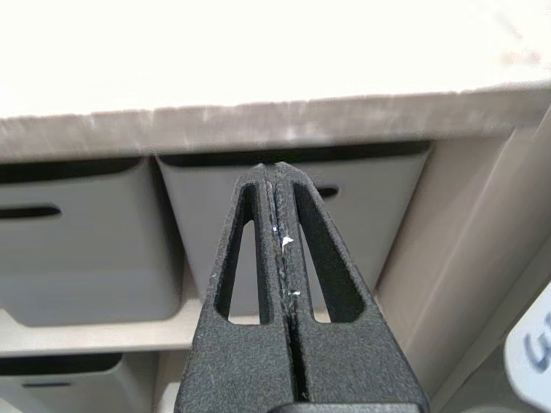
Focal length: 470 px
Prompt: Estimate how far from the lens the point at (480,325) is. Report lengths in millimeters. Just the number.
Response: 503

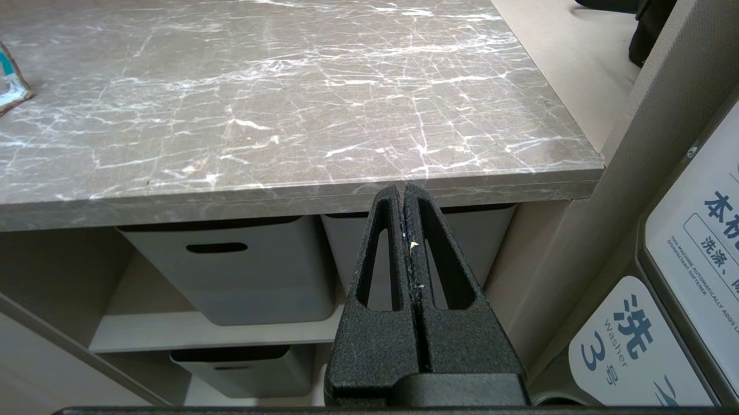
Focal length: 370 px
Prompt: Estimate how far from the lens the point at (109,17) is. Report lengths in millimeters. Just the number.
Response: 612

